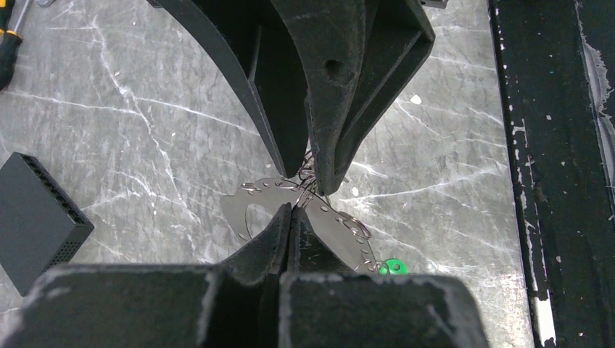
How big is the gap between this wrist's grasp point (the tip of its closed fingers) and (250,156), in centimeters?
20.0

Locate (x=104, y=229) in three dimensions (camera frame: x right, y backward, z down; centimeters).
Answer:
(-24.1, -37.0, 6.4)

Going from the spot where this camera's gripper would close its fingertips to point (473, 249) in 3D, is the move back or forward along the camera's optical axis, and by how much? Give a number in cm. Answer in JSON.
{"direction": "forward", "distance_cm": 11.3}

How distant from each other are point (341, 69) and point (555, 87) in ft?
0.934

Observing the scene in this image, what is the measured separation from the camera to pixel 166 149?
370 millimetres

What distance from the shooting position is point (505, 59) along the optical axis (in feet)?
0.943

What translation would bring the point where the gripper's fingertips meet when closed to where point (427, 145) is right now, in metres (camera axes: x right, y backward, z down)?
(0.118, -0.141, -0.046)

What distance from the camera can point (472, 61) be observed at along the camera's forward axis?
0.296 m

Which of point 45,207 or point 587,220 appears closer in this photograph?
point 587,220

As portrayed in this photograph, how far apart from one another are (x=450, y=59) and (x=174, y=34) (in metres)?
0.337

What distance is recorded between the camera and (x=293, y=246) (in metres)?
0.095

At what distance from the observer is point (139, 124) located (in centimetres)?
39.0

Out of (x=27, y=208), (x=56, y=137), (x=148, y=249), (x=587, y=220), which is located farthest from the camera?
(x=56, y=137)

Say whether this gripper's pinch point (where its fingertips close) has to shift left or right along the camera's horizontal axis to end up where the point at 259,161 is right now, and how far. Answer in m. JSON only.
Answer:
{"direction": "left", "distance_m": 0.044}

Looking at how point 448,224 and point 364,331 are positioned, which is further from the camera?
point 448,224

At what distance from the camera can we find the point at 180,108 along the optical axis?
37.8 centimetres

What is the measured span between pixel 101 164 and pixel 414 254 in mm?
383

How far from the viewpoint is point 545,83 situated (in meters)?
0.273

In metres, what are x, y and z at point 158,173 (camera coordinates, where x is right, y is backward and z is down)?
(-0.174, -0.366, -0.003)

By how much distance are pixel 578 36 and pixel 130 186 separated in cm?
48.1

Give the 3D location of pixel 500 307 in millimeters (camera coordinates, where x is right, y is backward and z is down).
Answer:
(155, -249, 106)

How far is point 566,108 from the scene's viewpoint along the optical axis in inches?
10.42

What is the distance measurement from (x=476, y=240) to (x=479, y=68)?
0.160 meters

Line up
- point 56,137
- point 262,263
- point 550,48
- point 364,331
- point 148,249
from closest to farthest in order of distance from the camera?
point 364,331 → point 262,263 → point 550,48 → point 148,249 → point 56,137

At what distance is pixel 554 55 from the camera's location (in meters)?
0.276

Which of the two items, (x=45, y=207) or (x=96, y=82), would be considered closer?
(x=45, y=207)

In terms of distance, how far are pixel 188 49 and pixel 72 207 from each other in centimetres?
24.3
